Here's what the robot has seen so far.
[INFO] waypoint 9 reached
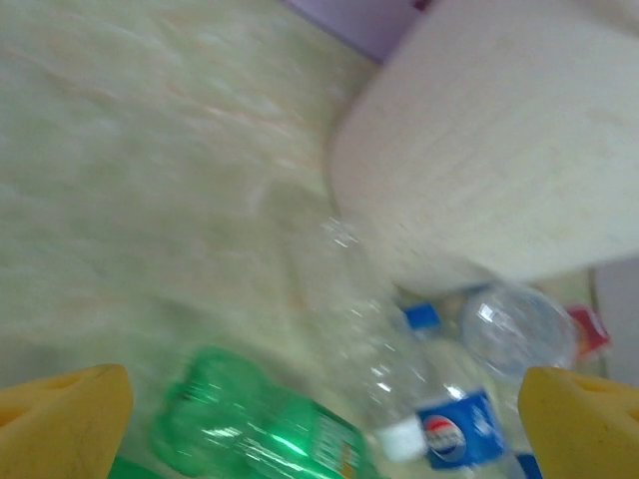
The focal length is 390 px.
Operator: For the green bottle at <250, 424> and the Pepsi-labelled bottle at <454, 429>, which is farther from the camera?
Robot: The Pepsi-labelled bottle
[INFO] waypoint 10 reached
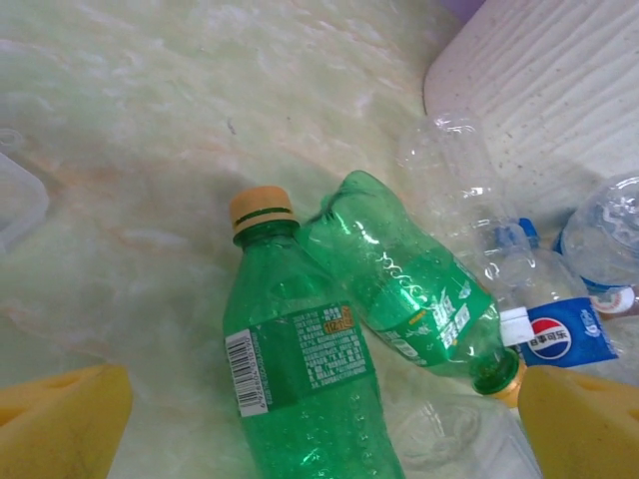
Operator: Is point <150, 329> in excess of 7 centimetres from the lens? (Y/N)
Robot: Y
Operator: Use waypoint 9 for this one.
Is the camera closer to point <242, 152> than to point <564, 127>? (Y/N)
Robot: N
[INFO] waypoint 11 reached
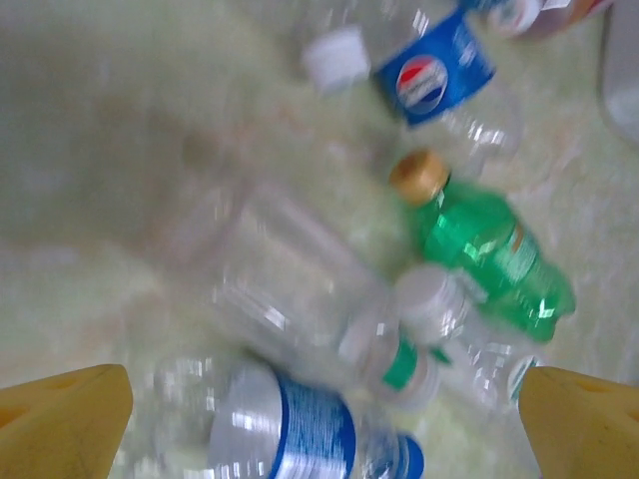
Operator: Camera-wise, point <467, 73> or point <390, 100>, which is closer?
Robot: Point <467, 73>
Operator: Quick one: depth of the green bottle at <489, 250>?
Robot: Around 22 centimetres
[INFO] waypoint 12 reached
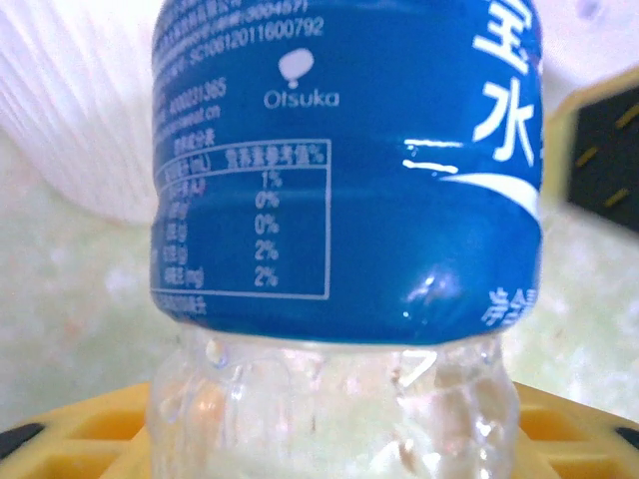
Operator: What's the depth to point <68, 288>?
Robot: Around 26 centimetres
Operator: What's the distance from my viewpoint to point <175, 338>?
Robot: Around 26 centimetres
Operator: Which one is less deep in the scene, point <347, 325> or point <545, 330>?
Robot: Point <347, 325>
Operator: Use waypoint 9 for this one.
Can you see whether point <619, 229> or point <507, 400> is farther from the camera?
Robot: Point <507, 400>
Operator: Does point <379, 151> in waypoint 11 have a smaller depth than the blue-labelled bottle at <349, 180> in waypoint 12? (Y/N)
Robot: N
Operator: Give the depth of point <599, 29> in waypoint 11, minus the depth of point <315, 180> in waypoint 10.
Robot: 16 centimetres
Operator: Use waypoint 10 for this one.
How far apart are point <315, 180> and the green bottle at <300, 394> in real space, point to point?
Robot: Around 15 centimetres
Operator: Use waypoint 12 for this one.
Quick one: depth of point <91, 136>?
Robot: Around 20 centimetres
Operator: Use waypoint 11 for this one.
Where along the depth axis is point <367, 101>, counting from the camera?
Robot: Around 25 centimetres
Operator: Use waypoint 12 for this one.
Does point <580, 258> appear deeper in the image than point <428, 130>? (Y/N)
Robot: Y
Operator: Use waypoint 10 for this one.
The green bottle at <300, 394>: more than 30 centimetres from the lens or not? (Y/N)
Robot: N
